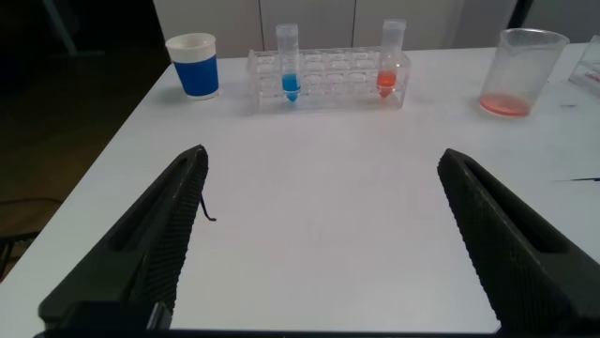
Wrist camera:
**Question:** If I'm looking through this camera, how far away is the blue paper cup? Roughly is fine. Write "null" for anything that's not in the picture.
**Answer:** ~47 centimetres

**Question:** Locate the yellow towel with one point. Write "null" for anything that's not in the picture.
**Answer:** null

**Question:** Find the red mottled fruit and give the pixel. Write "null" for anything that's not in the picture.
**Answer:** null

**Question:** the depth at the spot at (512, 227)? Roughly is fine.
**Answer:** ~7 centimetres

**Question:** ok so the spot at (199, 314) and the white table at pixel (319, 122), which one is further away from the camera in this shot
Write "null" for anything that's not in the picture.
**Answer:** the white table at pixel (319, 122)

